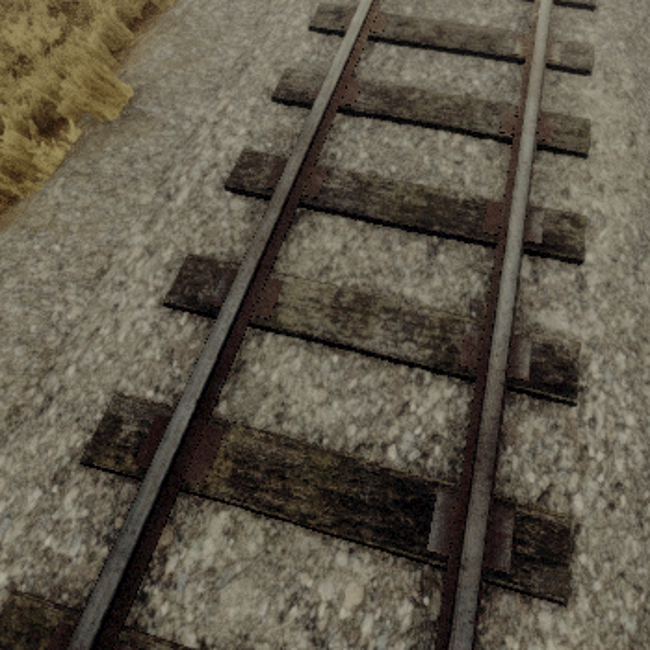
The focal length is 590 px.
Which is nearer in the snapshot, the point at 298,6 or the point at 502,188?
the point at 502,188

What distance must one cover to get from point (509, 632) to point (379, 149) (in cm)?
312

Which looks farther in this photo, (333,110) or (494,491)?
(333,110)

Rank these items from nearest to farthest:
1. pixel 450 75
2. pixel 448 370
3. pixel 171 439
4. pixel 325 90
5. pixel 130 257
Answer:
pixel 171 439 → pixel 448 370 → pixel 130 257 → pixel 325 90 → pixel 450 75

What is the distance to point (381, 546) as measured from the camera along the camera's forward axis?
3.02 meters

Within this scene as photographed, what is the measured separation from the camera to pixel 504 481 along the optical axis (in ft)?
10.5

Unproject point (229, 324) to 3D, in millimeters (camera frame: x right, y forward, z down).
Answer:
(-534, 3426, -27)

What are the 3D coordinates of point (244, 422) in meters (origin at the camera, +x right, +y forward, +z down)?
(-0.44, 3.40, 0.51)

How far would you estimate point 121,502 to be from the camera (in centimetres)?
323

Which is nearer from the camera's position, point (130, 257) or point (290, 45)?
point (130, 257)

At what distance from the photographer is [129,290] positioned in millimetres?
3874

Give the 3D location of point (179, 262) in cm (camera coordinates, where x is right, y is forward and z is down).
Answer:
(-95, 393, -43)

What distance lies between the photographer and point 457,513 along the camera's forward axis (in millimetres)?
3052

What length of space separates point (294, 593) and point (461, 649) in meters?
0.80

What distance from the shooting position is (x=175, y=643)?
9.47 ft

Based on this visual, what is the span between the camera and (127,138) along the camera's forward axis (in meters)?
4.71

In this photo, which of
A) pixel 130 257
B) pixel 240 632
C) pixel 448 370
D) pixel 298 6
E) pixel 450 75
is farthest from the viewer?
pixel 298 6

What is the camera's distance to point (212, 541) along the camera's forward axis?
3.12 m

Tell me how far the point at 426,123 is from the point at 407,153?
1.05 feet

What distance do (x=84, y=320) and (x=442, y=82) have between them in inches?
130

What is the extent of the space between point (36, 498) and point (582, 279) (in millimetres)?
3369

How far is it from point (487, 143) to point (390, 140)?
738 millimetres

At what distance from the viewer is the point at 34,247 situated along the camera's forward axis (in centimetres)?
422
